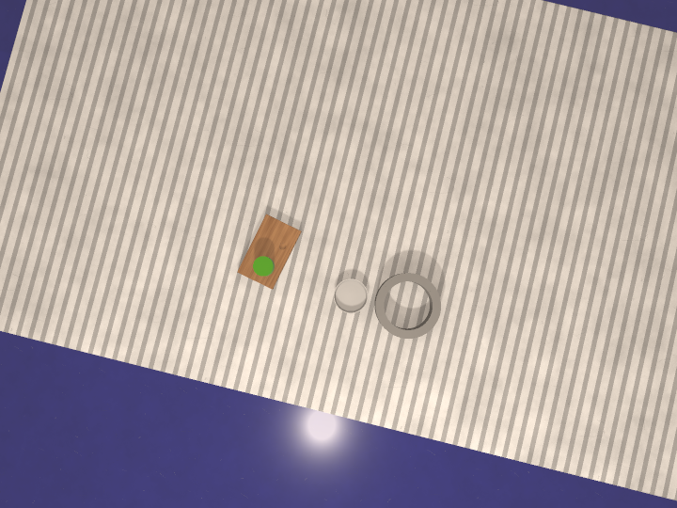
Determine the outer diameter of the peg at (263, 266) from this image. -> ~3.1 centimeters
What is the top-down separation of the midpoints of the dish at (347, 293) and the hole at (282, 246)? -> ~13.5 centimeters
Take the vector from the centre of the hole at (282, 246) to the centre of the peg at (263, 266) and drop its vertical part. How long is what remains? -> ~4.3 centimeters
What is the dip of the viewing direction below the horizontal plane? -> ~87°
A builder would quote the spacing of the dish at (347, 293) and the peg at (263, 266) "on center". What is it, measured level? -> ~14.5 centimeters
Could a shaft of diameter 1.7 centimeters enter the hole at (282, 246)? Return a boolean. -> false
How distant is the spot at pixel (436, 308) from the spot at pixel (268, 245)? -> ~28.4 centimeters
